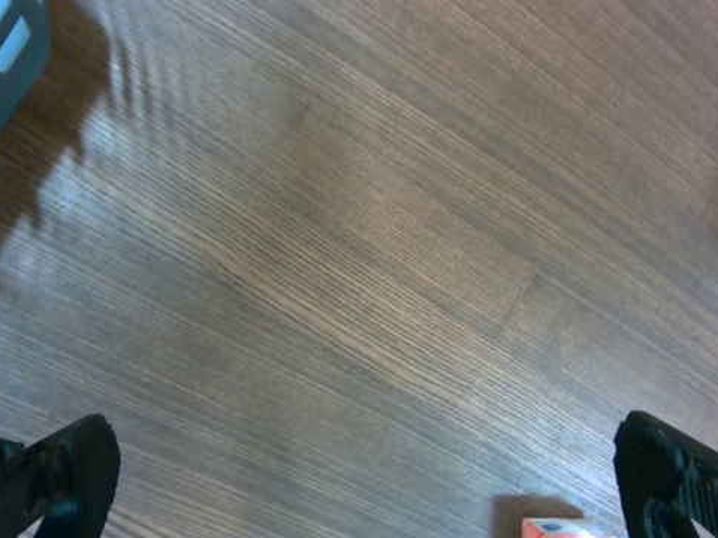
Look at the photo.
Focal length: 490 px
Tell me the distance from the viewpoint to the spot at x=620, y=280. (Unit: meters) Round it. 0.31 m
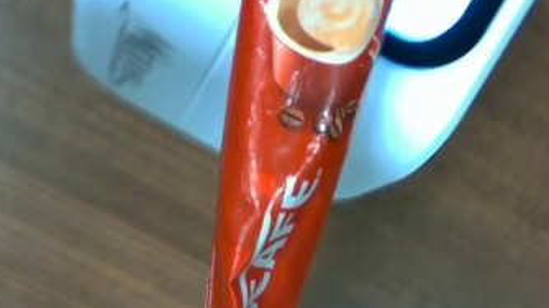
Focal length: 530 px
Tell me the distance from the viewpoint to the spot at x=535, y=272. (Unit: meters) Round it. 0.20 m
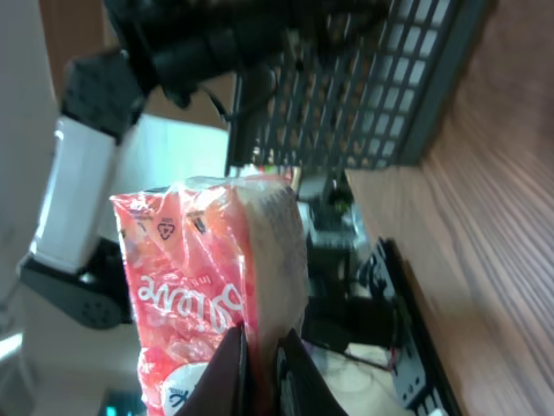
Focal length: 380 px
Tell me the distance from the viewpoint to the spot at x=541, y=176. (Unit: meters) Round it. 0.33 m
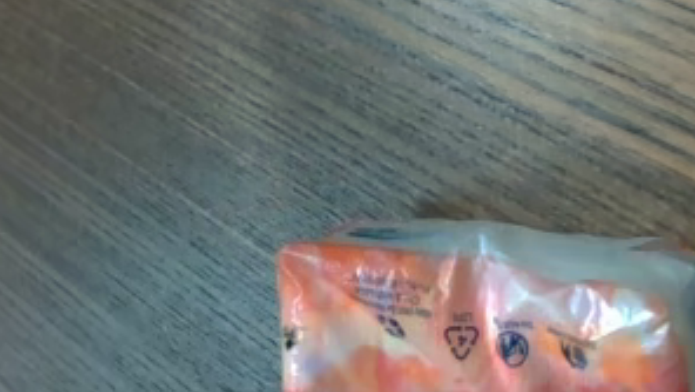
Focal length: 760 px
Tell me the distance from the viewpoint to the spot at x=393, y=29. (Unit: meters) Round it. 0.12 m
